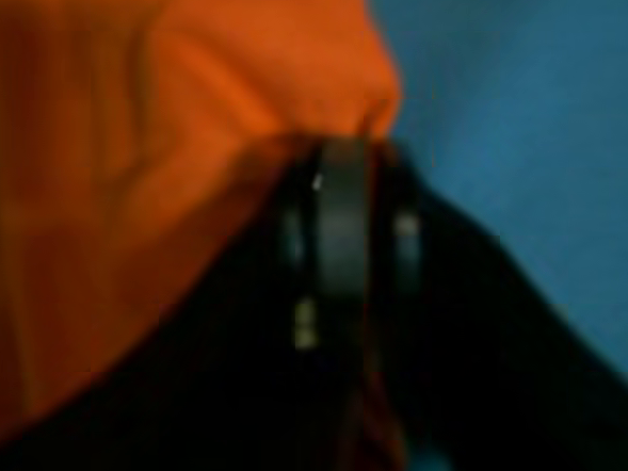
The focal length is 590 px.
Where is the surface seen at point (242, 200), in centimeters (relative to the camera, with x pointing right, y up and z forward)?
(-1.4, 0.7, 12.1)

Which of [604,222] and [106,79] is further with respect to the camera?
[106,79]

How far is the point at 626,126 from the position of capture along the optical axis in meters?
0.092

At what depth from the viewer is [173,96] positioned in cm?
12.0

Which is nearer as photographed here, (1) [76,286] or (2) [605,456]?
(2) [605,456]

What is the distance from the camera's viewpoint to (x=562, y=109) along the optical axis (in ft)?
0.313

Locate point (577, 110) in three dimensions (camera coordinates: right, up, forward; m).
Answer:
(0.045, 0.021, 0.095)

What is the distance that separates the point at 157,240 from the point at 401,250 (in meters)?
0.059

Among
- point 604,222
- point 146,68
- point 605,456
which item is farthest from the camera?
point 146,68

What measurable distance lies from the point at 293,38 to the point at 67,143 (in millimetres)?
55

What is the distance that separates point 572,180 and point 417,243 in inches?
1.19

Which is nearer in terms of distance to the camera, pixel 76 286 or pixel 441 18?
pixel 441 18

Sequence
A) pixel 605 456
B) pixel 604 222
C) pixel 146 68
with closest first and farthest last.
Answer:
pixel 605 456 < pixel 604 222 < pixel 146 68

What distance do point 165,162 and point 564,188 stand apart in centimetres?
7.8

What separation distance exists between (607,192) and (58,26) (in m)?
0.115

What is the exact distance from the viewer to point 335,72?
112 millimetres

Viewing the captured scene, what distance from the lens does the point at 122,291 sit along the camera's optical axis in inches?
5.22

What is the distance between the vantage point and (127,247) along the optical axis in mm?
130

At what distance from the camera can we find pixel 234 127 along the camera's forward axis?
11.9 centimetres

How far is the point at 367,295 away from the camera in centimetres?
9.6

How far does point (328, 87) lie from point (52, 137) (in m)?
0.062

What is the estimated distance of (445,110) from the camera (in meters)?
0.103

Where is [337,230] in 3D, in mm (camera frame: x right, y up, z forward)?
(4, 1, 95)
